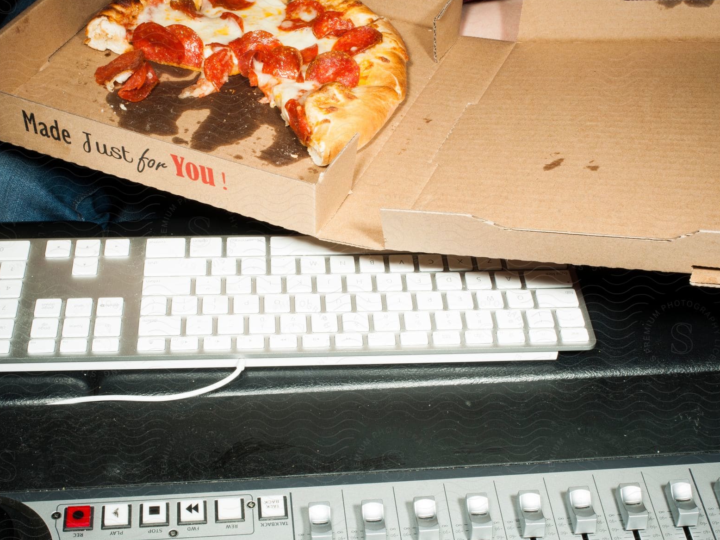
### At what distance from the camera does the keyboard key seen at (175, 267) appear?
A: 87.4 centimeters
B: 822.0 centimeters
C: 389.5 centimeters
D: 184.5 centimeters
A

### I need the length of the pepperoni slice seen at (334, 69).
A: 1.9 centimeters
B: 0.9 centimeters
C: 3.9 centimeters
C

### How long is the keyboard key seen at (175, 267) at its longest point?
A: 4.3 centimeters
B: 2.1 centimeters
A

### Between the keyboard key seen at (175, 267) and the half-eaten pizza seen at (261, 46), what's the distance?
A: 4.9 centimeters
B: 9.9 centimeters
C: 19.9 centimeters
C

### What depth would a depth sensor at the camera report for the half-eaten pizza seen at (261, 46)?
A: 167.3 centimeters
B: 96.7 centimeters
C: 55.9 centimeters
B

